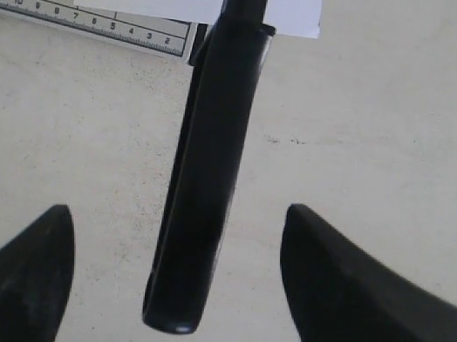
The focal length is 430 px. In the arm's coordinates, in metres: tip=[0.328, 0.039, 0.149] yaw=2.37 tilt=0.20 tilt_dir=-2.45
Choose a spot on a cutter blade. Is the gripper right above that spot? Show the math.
Cutter blade: pixel (205, 191)
Where the gripper would land: (179, 233)
Error right in the picture: about 0.005 m
Error up in the picture: about 0.019 m
Picture right, in the arm's axes = (cos(yaw), sin(yaw)) = (cos(2.37), sin(2.37)) = (-0.717, 0.697)
Picture up, in the arm's axes = (-sin(yaw), cos(yaw)) = (-0.697, -0.717)
Move = error right * picture right + error up * picture up = 0.005 * (-0.717, 0.697) + 0.019 * (-0.697, -0.717) = (-0.017, -0.010) m
Target = tip + move = (0.328, 0.039) + (-0.017, -0.010) = (0.311, 0.029) m
Distance to move = sqrt((-0.017)^2 + (-0.010)^2) = 0.01972 m
Lined up (within 0.02 m)? 0.01972 < 0.02, so yes
